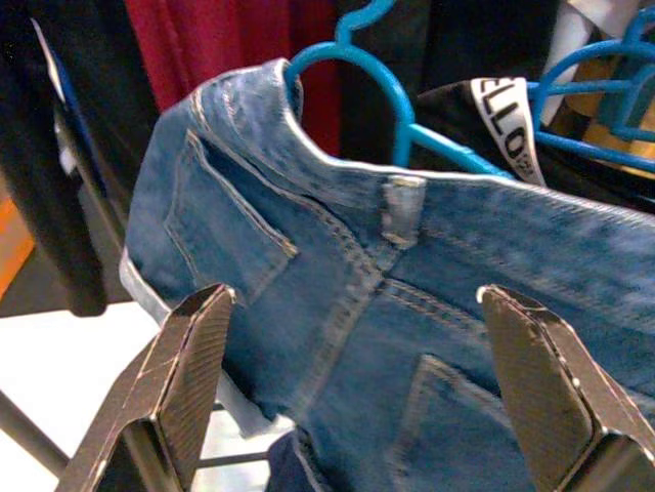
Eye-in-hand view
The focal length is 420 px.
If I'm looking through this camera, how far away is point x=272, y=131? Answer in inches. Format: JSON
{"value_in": 7.5}

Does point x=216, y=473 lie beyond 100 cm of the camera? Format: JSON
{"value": false}

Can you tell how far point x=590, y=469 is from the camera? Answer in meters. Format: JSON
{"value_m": 0.068}

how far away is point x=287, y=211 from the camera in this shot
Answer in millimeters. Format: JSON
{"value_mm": 227}

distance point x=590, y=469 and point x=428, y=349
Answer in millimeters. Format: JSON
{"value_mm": 138}

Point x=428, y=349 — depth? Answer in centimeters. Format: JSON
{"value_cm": 20.5}

